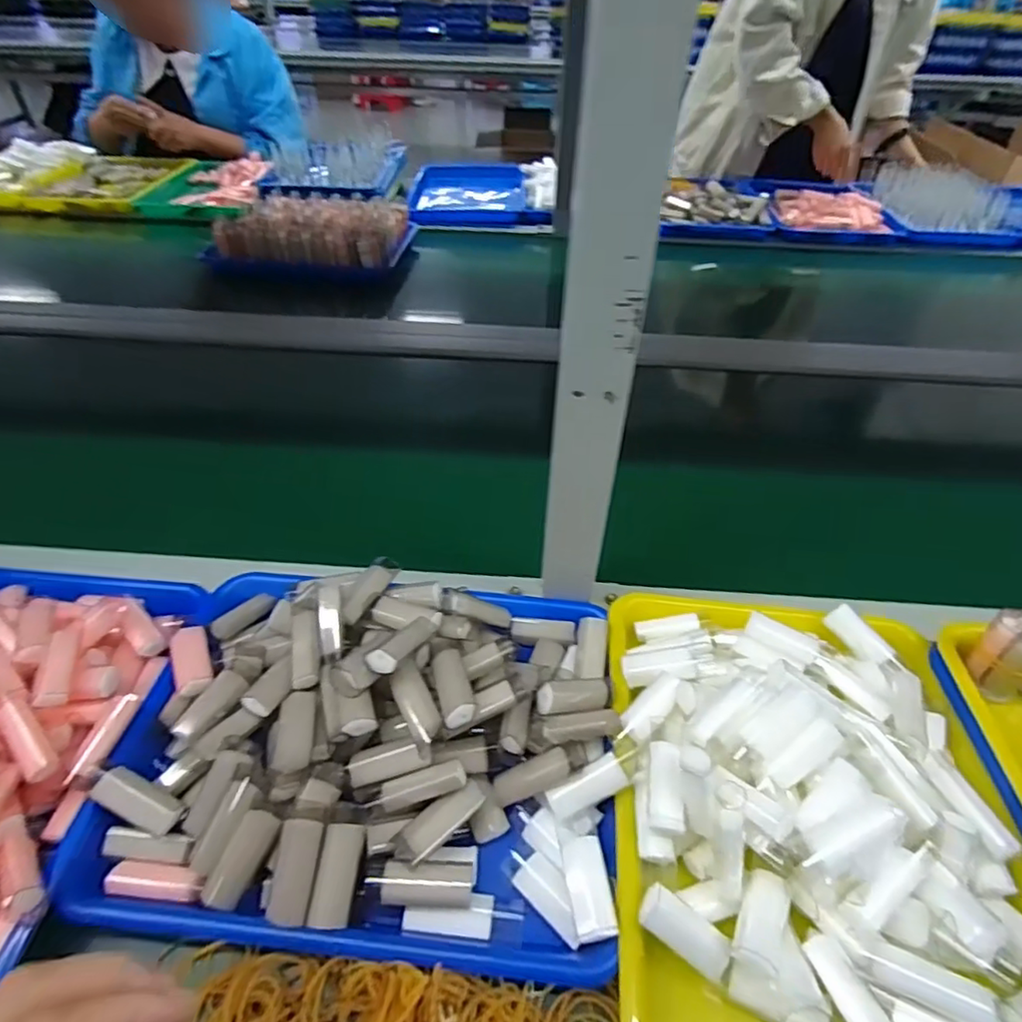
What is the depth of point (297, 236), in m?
1.017
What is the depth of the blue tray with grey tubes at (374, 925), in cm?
40.2
